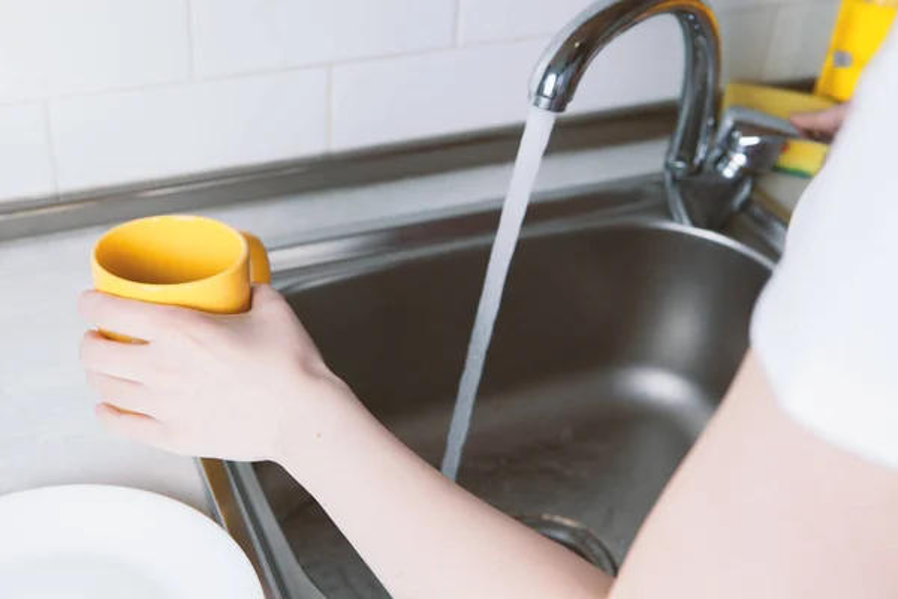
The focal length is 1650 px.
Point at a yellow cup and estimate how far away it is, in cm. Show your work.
Location: (180, 264)
Edge pixels: (92, 259), (270, 268)
Apparent size = √((270 - 92)² + (268 - 259)²) = 178 px
True size ≈ 10.5 cm
Distance = focal length · true size / apparent size = 1650 · 10.5 / 178 = 97.3 cm
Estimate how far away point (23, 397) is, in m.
1.13
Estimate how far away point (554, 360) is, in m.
1.42
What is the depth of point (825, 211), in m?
0.73
